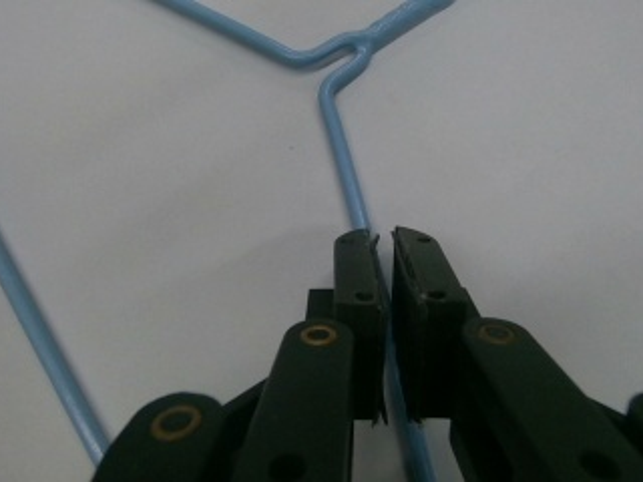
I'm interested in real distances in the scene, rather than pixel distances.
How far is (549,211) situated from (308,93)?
74 mm

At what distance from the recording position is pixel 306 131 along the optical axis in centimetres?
12.2

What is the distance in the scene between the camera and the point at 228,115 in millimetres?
126

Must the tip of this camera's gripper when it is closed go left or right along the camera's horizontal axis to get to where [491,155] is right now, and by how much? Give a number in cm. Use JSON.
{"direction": "right", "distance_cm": 3.2}

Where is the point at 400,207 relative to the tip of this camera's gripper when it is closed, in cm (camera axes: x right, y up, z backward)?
(0.7, 1.6, -0.2)

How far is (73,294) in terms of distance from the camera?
11.5cm

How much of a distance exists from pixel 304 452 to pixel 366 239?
50mm

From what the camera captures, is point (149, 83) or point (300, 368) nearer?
point (300, 368)

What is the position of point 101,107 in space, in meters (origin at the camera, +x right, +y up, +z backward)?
(-0.064, 0.039, -0.130)

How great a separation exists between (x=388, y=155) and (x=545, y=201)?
1.69 inches

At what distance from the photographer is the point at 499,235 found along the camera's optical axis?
0.363 ft

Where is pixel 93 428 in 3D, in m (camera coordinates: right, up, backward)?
(-0.054, -0.045, -0.106)

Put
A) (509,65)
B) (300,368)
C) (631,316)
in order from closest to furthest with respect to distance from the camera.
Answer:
(300,368) < (631,316) < (509,65)

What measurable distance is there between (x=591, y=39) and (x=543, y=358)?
109 mm

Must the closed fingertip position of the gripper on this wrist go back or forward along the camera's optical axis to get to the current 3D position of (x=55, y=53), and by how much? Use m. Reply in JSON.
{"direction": "forward", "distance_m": 0.023}

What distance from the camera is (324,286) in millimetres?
108

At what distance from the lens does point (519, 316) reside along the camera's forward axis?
0.105 meters

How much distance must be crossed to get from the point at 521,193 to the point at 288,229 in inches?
2.45

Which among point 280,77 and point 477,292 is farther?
point 280,77

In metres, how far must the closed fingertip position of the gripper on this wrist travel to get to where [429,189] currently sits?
0.026

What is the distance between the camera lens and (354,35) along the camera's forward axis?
128mm

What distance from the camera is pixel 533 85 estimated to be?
0.121 meters

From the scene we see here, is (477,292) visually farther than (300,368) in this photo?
Yes

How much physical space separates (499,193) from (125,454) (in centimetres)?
10.1

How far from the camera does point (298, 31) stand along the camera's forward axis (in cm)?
13.2

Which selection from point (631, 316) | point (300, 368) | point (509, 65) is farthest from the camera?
point (509, 65)

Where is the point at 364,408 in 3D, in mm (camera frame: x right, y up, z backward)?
(7, -29, -75)
